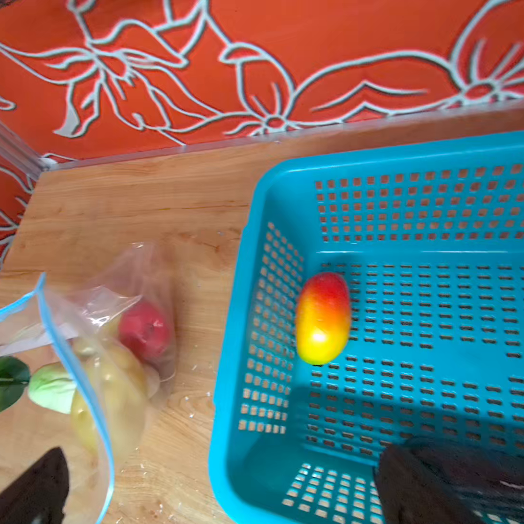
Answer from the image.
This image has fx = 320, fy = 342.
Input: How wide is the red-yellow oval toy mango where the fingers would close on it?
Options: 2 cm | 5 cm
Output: 5 cm
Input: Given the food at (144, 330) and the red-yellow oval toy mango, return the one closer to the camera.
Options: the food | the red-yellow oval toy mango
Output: the red-yellow oval toy mango
